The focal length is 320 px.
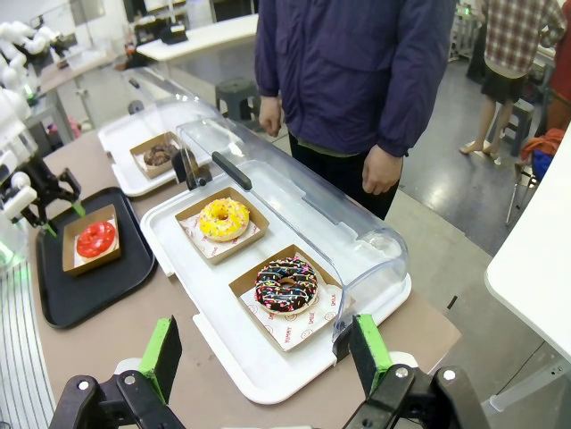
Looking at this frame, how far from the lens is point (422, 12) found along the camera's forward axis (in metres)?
0.431

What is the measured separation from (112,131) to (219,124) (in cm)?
59.5

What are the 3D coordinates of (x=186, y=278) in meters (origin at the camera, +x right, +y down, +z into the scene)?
(-0.169, 0.098, 0.529)

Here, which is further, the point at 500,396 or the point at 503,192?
the point at 503,192

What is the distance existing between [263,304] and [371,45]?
1.601ft

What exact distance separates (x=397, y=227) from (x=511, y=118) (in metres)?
1.519

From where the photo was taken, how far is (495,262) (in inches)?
19.85

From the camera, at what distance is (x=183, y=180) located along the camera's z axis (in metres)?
0.733

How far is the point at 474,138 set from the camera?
2257 mm

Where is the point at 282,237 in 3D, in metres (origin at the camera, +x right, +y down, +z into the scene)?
(-0.007, 0.029, 0.580)

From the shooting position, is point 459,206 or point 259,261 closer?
point 259,261

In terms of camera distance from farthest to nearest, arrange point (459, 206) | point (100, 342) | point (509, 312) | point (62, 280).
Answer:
1. point (459, 206)
2. point (509, 312)
3. point (62, 280)
4. point (100, 342)

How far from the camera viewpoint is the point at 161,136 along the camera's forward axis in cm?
85.2

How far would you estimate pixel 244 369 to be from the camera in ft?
1.353

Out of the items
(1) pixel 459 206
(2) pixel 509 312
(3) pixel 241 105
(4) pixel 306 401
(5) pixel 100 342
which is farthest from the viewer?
(3) pixel 241 105

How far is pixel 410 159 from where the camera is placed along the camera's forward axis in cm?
208.9

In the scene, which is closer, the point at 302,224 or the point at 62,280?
the point at 302,224

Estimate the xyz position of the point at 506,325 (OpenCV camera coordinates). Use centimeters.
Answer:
(99.5, 47.2, 116.7)

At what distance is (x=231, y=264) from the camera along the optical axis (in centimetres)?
54.6

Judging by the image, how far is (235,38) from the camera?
5.760 ft

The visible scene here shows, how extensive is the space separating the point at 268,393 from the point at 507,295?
0.421 metres

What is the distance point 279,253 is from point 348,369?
0.695 ft

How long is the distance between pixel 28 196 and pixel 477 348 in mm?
1545
